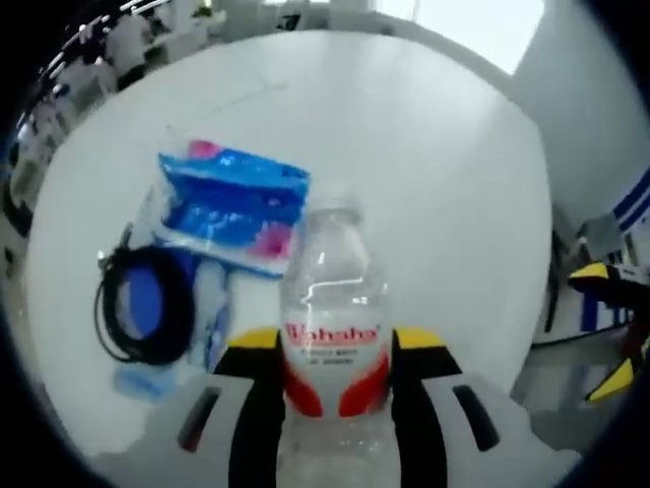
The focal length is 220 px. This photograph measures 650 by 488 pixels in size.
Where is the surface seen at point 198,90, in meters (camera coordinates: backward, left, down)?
(-0.296, 0.276, -0.303)

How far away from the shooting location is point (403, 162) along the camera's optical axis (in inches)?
10.17

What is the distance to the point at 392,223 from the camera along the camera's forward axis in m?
0.211

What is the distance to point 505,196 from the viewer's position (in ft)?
0.911

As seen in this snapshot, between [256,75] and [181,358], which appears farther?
[256,75]

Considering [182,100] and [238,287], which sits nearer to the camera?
[238,287]

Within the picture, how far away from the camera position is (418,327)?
0.547 ft

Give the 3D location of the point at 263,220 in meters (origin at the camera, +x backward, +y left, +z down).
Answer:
(-0.163, 0.055, -0.016)

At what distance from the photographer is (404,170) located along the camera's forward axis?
0.251 metres

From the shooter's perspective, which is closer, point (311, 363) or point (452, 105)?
point (311, 363)

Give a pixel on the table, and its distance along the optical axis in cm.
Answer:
(427, 153), 27.9 cm

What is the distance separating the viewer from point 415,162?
0.866 feet

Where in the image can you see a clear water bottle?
(335, 305)

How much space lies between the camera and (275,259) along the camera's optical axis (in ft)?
0.545

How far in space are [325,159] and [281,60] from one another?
1.362 feet

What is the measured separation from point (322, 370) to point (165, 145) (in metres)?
0.336

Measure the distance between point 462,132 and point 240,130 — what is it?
0.409 m

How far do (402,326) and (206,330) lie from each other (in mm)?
159

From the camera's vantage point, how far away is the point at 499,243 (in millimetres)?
227

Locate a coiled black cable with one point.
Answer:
(144, 305)

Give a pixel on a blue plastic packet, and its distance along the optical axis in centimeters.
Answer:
(236,201), 15.1 centimeters
